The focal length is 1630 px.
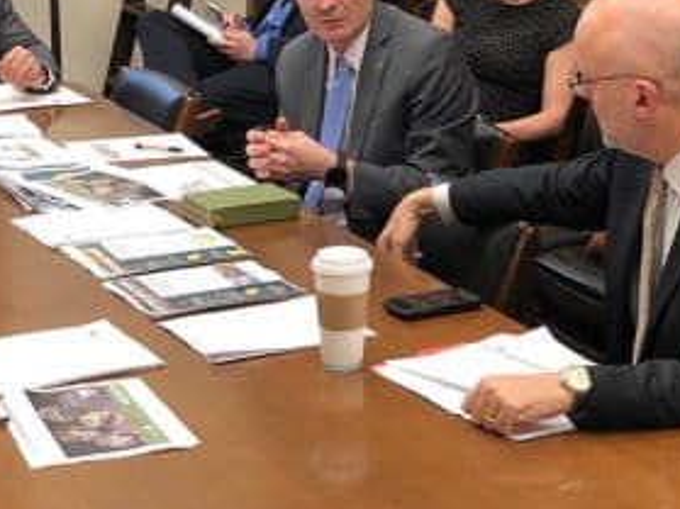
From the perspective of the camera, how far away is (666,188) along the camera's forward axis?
2588mm

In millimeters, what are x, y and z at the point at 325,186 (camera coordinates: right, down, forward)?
(-32, -147, 3516)

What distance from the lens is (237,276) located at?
2671mm

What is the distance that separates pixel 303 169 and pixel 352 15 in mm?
405

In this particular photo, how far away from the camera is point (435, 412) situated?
2166 mm

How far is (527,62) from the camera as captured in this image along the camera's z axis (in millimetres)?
4720

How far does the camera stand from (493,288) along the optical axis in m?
3.01

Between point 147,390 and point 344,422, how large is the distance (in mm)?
287

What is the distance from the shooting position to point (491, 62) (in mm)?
4767

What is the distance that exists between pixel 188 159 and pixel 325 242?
65cm

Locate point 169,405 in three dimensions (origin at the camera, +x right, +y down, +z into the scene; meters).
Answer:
(-0.23, 0.20, 2.18)

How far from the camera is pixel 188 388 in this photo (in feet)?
7.33

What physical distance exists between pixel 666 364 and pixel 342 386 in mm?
439

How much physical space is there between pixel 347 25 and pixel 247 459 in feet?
5.57

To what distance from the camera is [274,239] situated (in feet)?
9.55

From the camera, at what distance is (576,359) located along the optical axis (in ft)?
7.59

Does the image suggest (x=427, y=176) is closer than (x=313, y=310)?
No

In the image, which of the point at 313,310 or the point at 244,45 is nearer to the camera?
the point at 313,310

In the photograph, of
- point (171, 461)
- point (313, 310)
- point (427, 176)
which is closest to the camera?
point (171, 461)

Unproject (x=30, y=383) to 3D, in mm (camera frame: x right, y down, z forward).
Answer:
(-428, 179, 2236)

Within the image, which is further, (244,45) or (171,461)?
(244,45)

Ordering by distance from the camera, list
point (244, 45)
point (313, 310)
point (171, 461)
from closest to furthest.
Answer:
point (171, 461)
point (313, 310)
point (244, 45)

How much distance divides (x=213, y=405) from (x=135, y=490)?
0.90 feet
